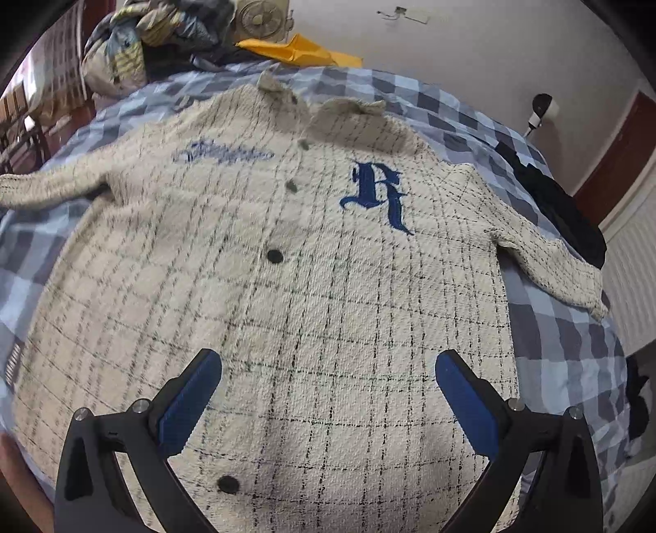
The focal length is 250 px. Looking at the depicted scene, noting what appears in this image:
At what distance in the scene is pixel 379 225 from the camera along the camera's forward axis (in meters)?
0.250

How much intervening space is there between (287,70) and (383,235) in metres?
0.616

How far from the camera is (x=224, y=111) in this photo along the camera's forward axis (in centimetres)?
30.3

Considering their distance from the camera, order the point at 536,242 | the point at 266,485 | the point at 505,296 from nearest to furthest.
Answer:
the point at 266,485 → the point at 505,296 → the point at 536,242

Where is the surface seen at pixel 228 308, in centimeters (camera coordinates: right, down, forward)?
(-7.4, 2.1, 17.7)

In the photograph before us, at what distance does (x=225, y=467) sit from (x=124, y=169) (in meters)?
0.319

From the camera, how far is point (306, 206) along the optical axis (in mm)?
242

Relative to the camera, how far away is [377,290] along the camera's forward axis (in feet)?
0.696

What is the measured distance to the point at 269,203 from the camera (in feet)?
0.767

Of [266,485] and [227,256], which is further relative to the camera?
[227,256]

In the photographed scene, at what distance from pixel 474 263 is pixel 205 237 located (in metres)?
0.283

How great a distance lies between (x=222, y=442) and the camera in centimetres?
12.8

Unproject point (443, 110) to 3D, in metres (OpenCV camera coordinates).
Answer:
(0.340, -0.499, 0.562)

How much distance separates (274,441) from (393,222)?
23.2 cm

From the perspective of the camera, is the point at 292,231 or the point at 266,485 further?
the point at 292,231

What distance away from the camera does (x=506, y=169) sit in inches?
18.72

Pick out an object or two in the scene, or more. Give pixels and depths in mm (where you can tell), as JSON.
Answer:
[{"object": "cream checked shirt", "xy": [287, 287], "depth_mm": 196}, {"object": "blue plaid bedspread", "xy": [554, 349]}]

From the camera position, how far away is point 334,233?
0.753 ft
